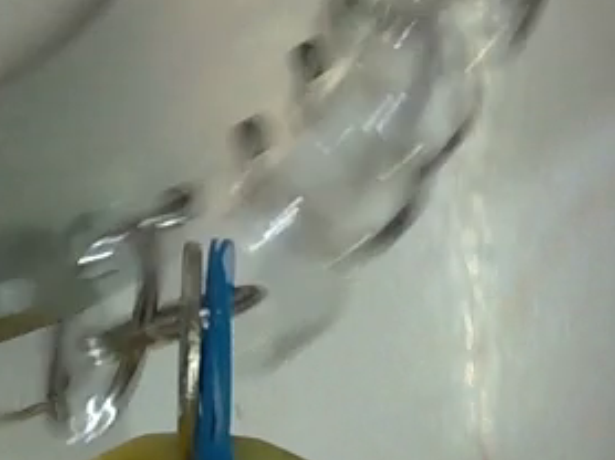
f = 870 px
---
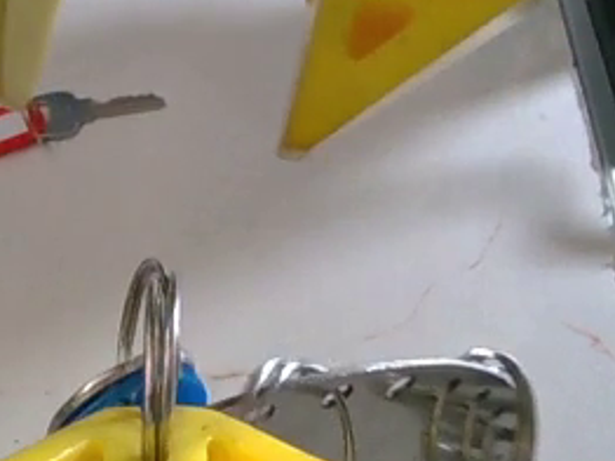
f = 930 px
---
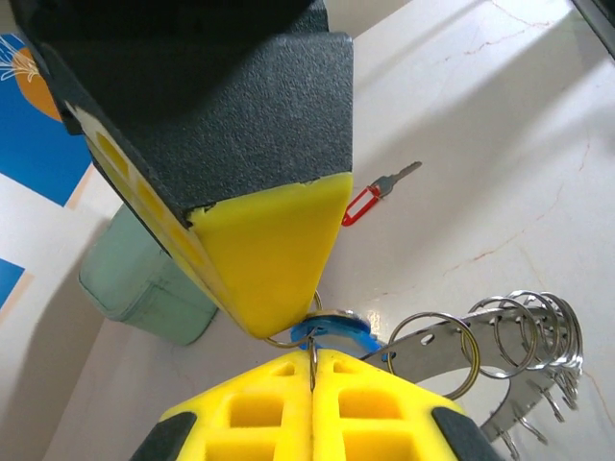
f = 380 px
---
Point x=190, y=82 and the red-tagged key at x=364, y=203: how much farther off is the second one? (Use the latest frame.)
295 mm
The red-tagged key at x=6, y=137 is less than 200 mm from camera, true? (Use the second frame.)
nope
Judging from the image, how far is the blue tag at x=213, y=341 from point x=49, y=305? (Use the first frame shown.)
39 mm
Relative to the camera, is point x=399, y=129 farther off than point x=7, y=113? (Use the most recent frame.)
nope
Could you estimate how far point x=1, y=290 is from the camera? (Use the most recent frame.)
548 mm
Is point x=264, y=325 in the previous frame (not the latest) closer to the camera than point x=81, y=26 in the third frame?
nope
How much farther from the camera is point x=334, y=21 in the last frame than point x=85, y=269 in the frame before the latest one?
343 mm
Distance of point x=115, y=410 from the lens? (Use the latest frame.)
447 mm
